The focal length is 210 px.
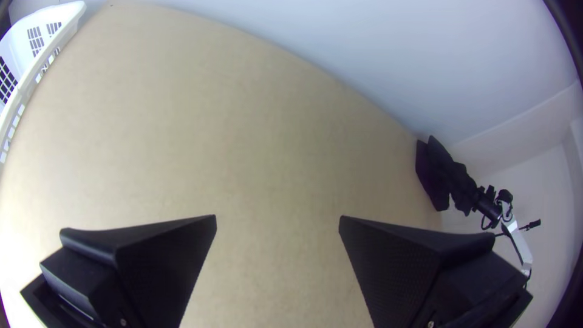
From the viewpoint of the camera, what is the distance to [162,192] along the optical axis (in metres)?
0.225

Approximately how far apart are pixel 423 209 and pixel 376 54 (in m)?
0.509

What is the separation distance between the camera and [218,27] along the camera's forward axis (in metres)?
0.349

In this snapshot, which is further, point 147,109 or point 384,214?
point 384,214

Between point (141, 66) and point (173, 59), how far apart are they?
0.187ft

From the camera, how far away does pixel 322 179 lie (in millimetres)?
357

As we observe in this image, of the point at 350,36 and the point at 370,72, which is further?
the point at 370,72

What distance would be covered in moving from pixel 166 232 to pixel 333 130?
0.399m

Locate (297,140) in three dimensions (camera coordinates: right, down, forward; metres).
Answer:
(0.035, -0.047, 0.355)

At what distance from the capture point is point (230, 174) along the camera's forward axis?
27.8 cm

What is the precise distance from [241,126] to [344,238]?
24.4 centimetres

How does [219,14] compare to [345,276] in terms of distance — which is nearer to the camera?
[345,276]

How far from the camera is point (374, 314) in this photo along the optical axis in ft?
0.219

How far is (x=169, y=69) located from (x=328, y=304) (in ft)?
1.503

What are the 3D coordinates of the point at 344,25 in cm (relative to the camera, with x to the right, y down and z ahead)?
(17.3, -36.2, 42.5)

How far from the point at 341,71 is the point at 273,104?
356mm

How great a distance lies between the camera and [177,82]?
0.272m

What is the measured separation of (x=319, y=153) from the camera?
0.373 metres

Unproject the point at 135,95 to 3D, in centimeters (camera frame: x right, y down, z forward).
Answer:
(-19.9, -10.3, 23.4)

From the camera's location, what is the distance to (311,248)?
0.305 m

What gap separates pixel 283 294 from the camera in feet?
0.854

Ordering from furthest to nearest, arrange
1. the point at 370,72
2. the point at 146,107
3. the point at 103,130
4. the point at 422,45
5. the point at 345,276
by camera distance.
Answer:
the point at 370,72, the point at 422,45, the point at 345,276, the point at 146,107, the point at 103,130

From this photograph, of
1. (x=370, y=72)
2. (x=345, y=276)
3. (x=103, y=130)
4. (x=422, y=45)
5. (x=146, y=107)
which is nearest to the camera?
(x=103, y=130)
